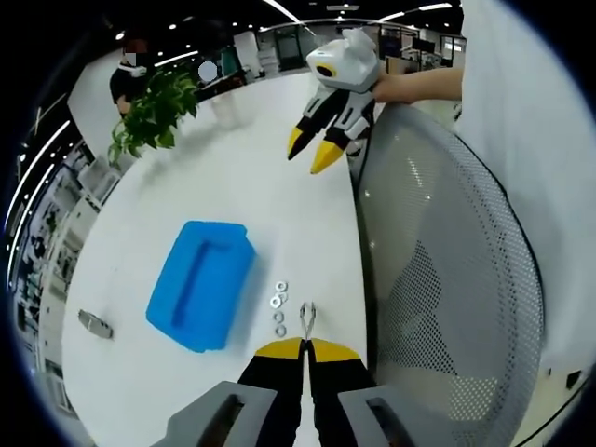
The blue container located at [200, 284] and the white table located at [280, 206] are 7.1 inches apart.
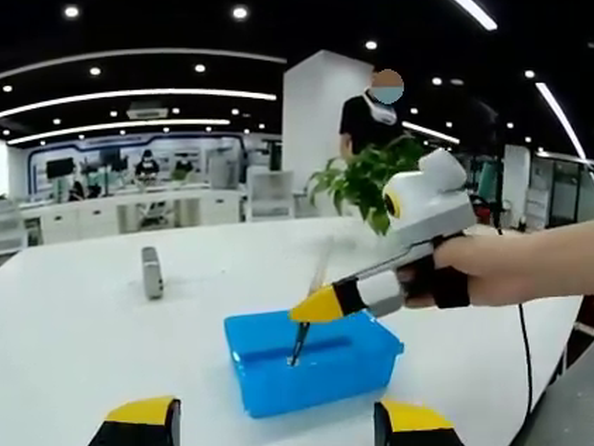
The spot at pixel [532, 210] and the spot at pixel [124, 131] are 297.0 inches apart.
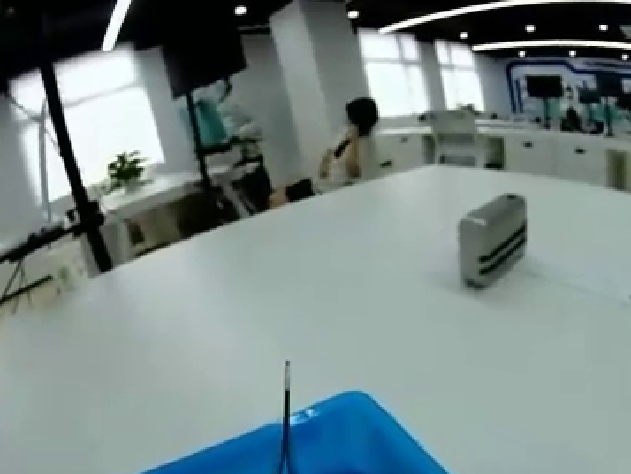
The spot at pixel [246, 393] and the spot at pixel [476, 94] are 290.4 inches apart.
